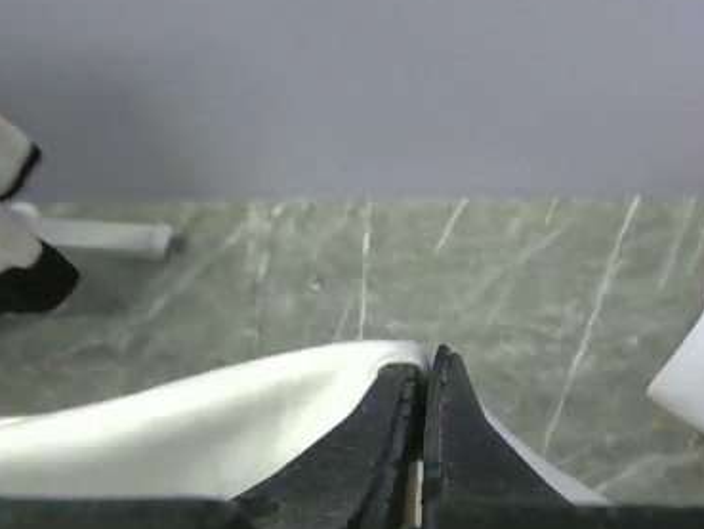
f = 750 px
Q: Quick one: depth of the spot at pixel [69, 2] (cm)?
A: 58.1 centimetres
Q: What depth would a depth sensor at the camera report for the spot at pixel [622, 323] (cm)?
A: 55.7 centimetres
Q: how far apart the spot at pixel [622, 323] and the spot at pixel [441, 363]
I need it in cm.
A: 46.7 centimetres
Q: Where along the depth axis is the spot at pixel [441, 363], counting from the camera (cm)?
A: 13.3 centimetres
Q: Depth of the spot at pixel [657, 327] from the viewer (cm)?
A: 54.6 centimetres
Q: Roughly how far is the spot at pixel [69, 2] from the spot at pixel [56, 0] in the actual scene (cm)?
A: 1.0 centimetres
